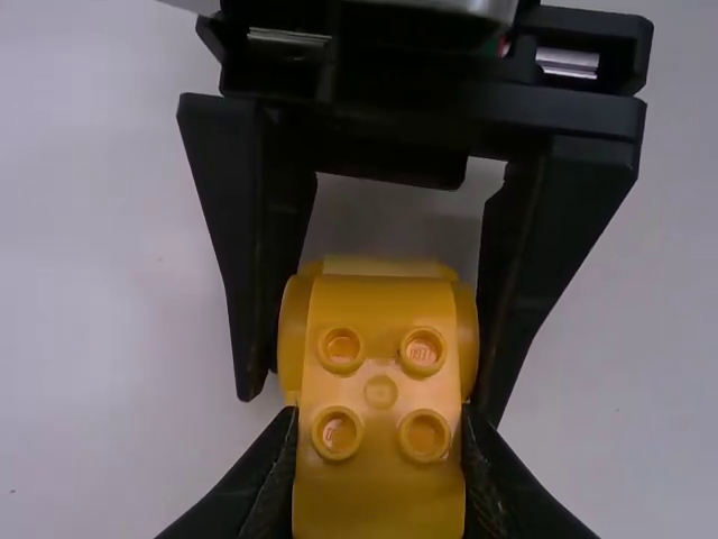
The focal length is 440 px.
Which of these two is further from the camera: the yellow block assembly at pixel [380, 383], point [181, 283]?

point [181, 283]

What distance is point [543, 238] from the camera at in centimetres? No need to be exact.

10

what's the gap in depth from point [627, 79] to point [187, 81]
Answer in centimetres. No need to be exact.

10

how far away is point [38, 366] from the camera in this shot
Answer in centimetres. No need to be exact.

14

Check: point [320, 174] nearer than 7 centimetres to camera? Answer yes or no.

no

What is the direct line distance between point [187, 81] and the yellow block assembly at pixel [380, 383] in centimetres? No need to be exact.

17

